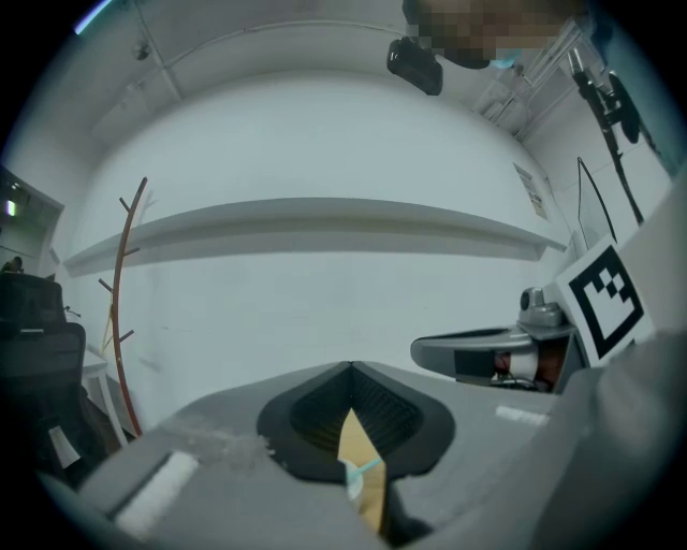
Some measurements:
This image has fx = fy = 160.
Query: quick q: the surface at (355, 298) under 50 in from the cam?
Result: Yes.
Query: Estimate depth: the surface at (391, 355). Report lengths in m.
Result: Looks like 0.622 m.
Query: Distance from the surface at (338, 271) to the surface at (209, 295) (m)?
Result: About 0.567 m apart.
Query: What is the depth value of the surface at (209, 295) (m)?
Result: I'd estimate 0.570 m.
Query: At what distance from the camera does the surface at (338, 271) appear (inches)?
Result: Somewhere near 25.7 in.
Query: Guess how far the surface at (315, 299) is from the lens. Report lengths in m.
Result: Roughly 0.623 m from the viewpoint.
